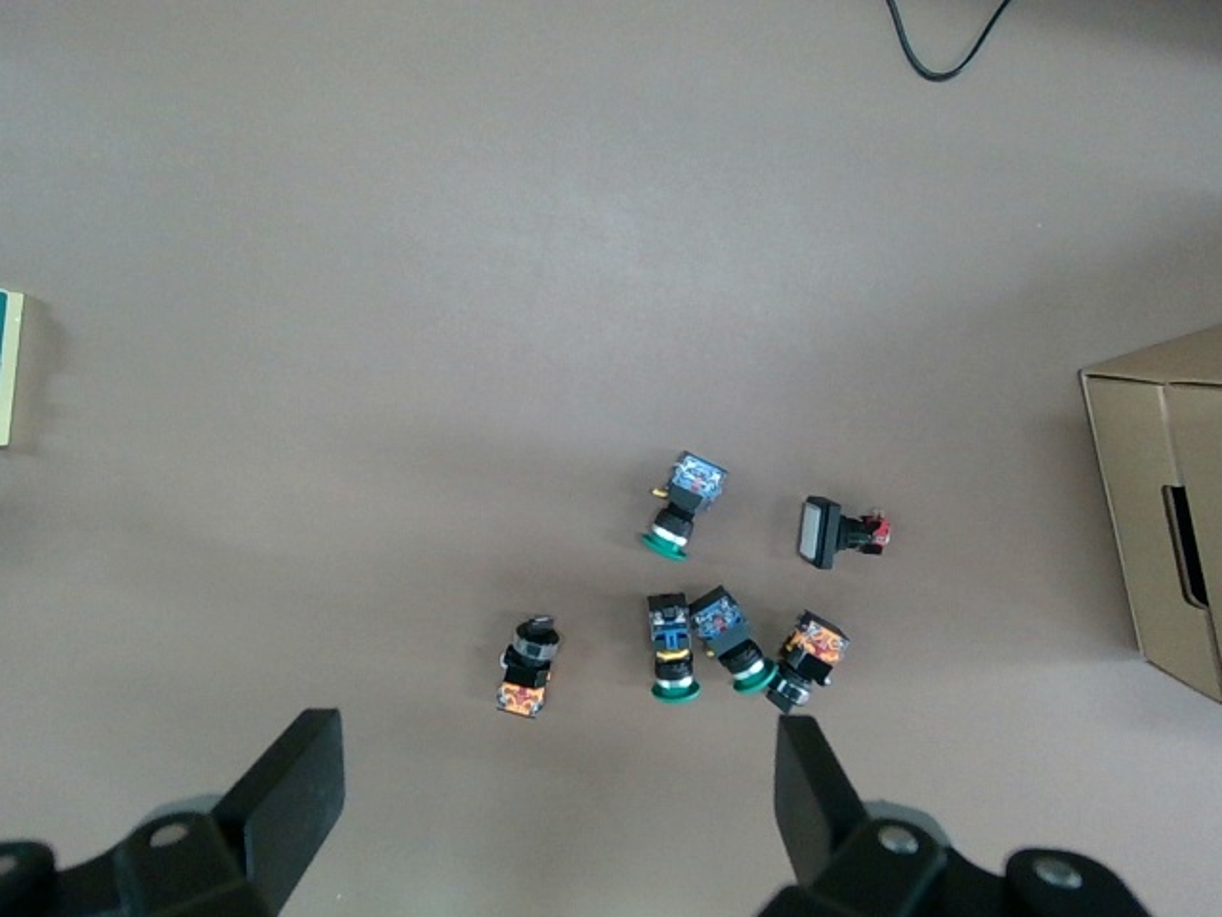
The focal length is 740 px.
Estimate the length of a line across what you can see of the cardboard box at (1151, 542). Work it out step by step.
Real span ≈ 24.7 cm
Endpoints: (1151, 348), (1151, 660)
Span in the image = 660 − 348 = 312 px
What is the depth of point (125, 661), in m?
0.605
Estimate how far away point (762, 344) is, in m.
0.563
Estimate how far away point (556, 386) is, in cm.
56.8
